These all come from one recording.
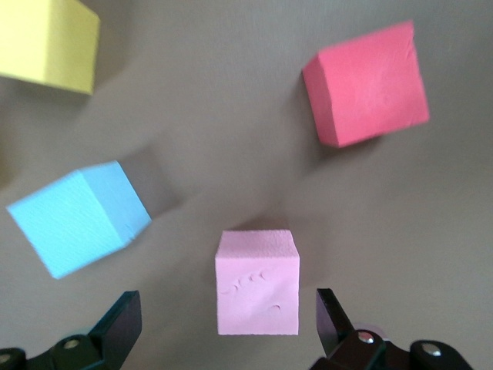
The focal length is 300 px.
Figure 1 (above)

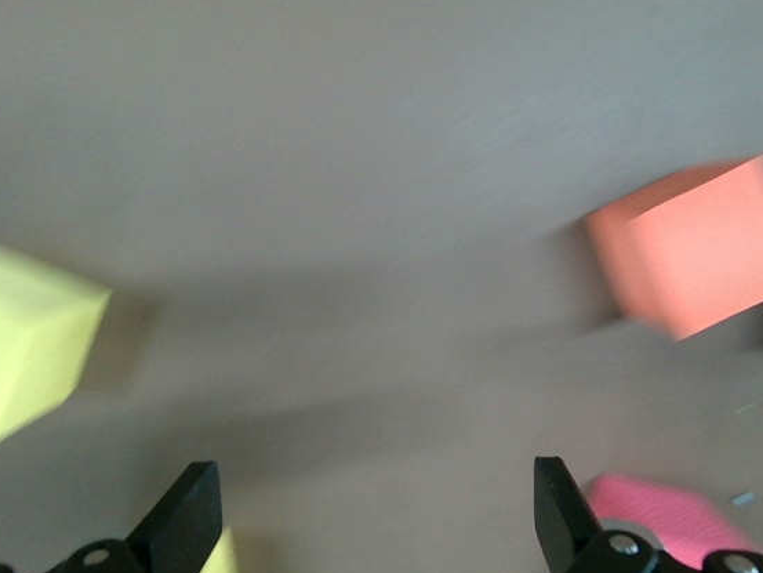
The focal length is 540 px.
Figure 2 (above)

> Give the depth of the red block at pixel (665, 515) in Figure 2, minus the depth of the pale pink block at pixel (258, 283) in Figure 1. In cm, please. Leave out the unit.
7.2
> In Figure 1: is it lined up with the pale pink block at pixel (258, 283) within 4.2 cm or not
yes
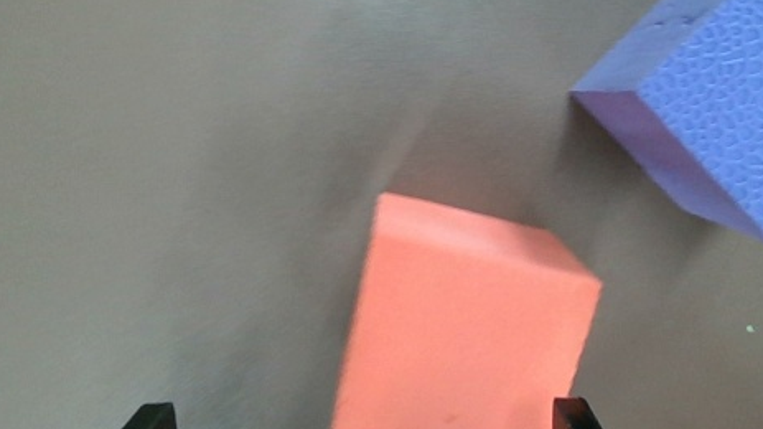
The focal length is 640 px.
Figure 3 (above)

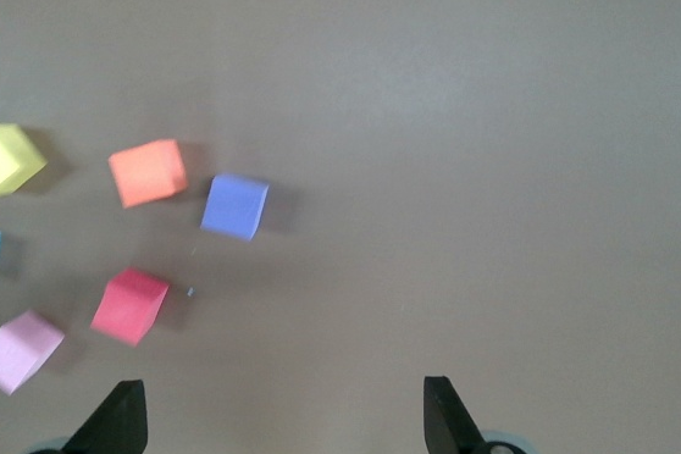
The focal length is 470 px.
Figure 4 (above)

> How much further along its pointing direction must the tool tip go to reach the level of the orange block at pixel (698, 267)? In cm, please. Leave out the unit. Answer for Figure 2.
8.2
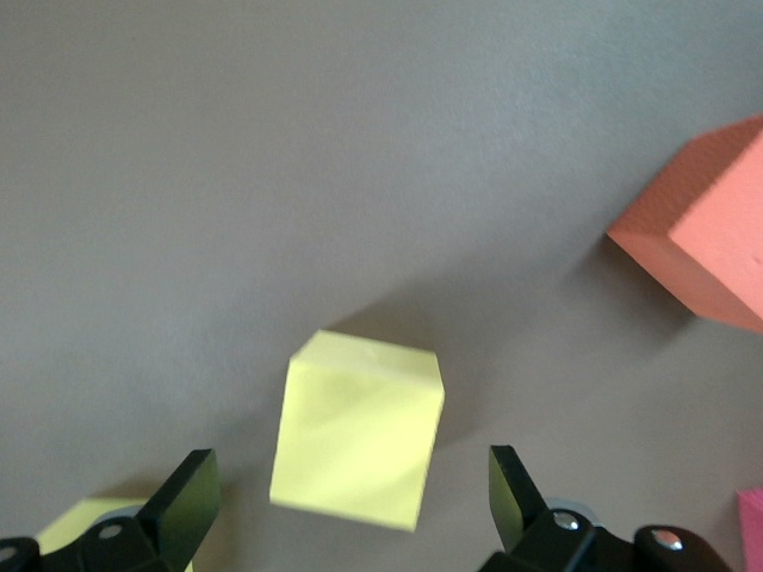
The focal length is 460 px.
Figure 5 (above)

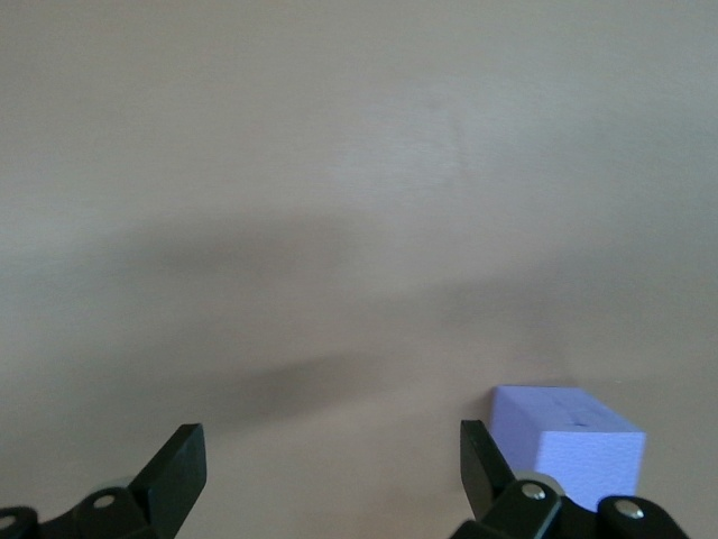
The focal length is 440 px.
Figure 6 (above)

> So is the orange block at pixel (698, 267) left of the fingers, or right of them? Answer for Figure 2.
right
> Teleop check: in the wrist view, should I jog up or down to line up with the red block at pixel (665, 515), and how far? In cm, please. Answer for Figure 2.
down: 8.1
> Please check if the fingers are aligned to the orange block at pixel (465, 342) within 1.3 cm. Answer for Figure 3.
no
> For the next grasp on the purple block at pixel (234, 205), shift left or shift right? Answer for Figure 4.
left
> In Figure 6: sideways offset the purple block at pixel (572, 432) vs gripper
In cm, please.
right: 12.3
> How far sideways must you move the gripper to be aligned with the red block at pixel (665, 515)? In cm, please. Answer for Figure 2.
right: 14.6
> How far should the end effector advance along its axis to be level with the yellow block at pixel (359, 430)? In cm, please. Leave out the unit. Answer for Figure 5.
1.8
